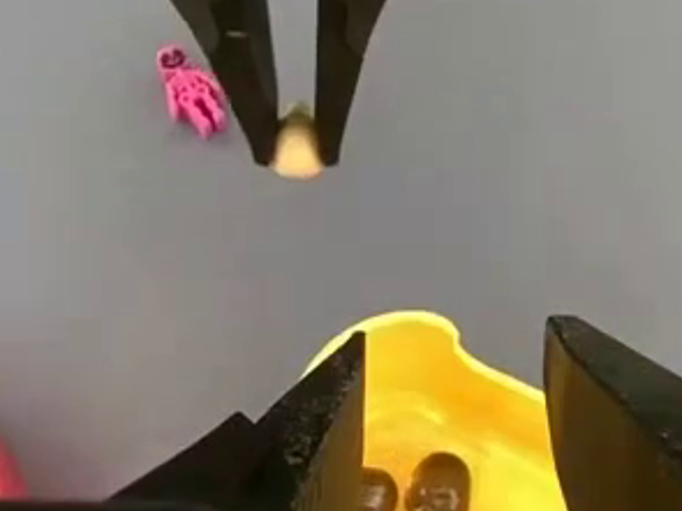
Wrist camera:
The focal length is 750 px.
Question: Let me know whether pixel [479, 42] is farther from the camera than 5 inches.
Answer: yes

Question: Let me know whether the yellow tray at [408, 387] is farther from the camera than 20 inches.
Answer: no

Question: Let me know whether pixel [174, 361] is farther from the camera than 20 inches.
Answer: no

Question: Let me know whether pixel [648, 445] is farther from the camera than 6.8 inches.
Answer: no

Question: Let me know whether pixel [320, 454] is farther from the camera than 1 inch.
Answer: yes

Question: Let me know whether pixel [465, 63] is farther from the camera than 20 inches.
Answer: no

